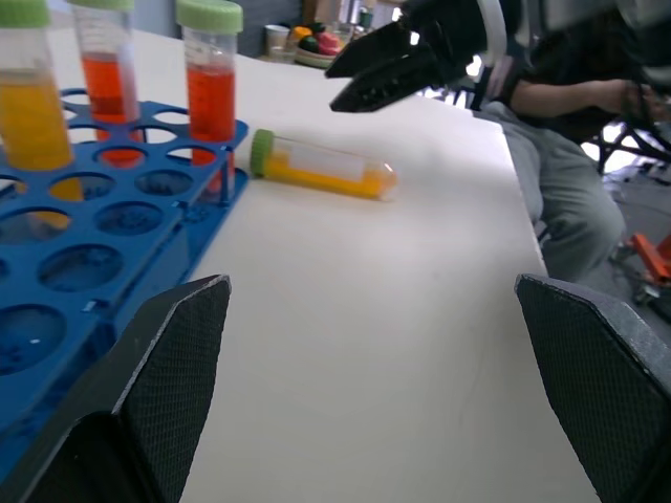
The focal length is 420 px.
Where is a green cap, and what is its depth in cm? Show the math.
Position in the image: (213, 16)
Edge pixels: (177, 17), (242, 17)
Size in pixels = 242 - 177 = 65 px
Actual size ≈ 3.6 cm
Distance from the camera = focal length · actual size / size in pixels = 420 · 3.6 / 65 = 23.3 cm
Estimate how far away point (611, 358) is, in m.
0.07
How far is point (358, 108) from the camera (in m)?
0.32
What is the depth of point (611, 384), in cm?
6.5
